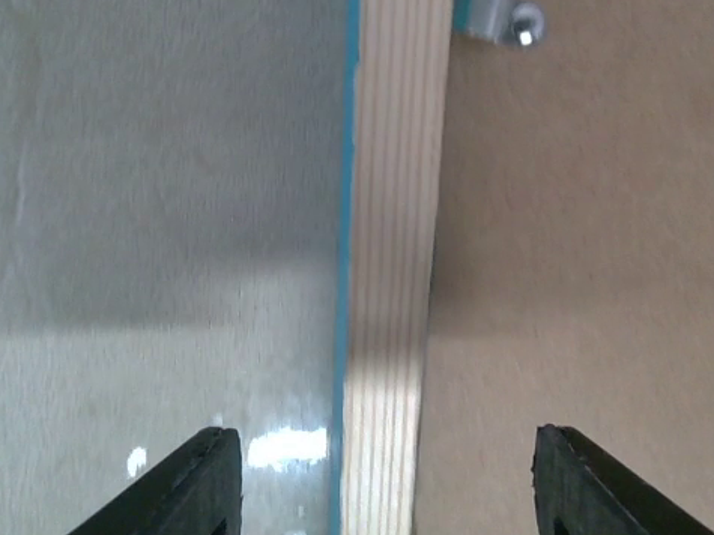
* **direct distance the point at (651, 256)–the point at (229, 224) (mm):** 84
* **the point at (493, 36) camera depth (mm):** 100
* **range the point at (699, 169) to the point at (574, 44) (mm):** 36
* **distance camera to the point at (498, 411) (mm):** 123
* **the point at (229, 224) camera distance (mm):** 115
